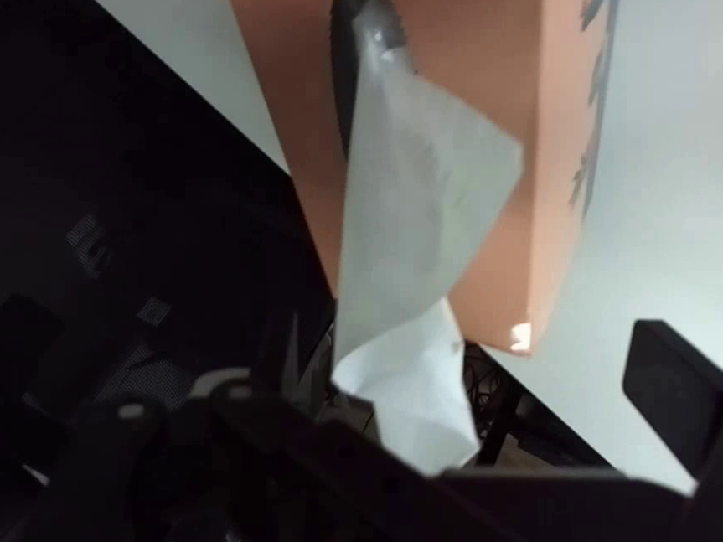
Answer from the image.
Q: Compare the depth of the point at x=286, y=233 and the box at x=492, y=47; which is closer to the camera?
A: Going with the box at x=492, y=47.
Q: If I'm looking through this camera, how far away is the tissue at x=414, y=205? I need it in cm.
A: Estimated at 17.2cm.
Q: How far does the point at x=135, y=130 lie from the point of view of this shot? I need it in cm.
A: Depth: 58.3cm.
